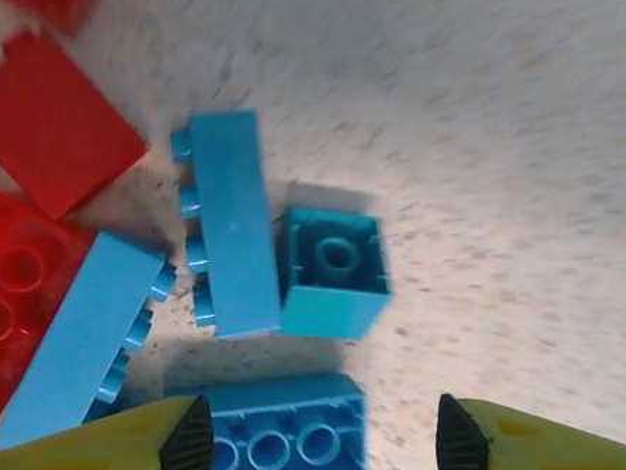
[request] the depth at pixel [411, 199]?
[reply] Roughly 8.0 inches
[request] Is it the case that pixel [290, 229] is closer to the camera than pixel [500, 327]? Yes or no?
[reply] Yes
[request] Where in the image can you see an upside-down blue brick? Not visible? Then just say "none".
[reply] [275, 437]
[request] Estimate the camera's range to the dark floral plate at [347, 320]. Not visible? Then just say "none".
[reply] none
